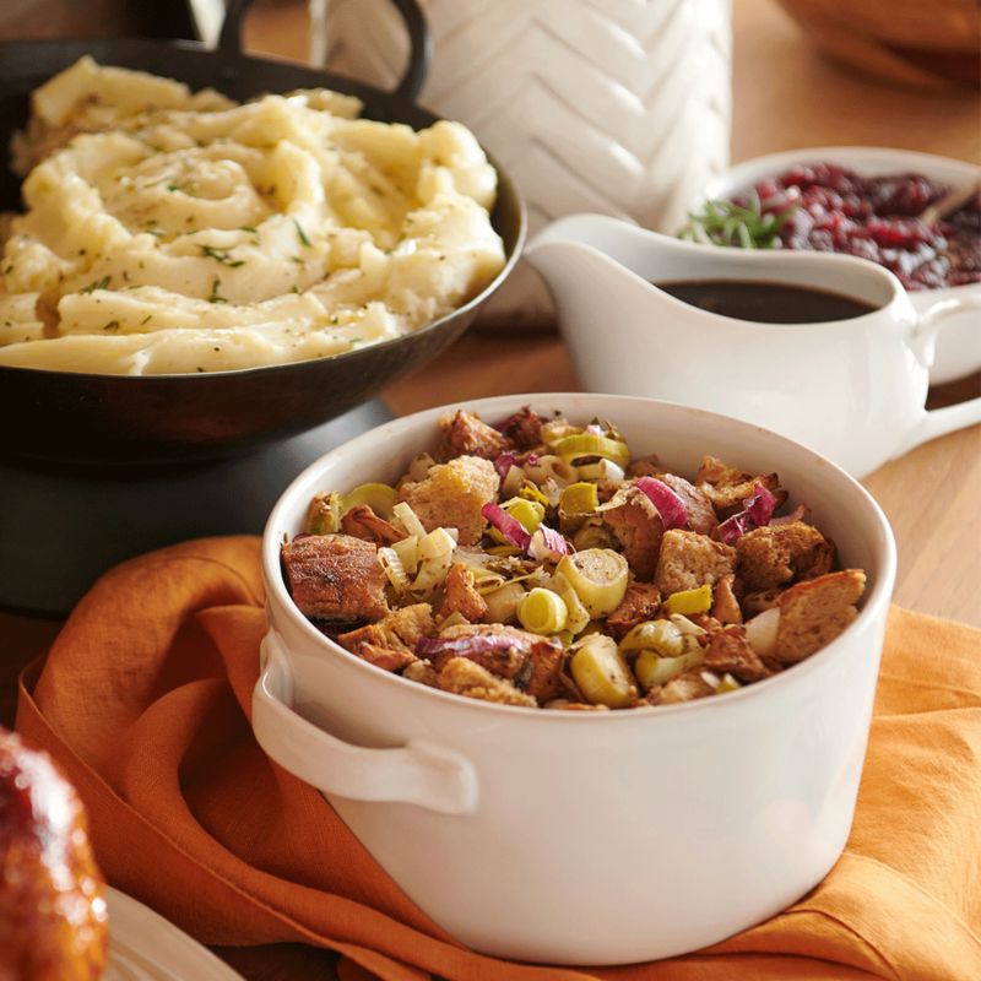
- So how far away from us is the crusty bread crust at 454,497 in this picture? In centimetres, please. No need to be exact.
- approximately 75cm
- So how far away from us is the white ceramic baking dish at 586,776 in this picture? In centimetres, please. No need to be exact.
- approximately 64cm
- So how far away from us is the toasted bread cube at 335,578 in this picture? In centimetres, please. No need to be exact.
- approximately 71cm
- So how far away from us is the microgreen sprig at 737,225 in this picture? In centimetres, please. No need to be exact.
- approximately 101cm
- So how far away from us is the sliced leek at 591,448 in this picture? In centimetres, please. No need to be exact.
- approximately 78cm
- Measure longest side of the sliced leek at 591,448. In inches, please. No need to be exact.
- approximately 1in
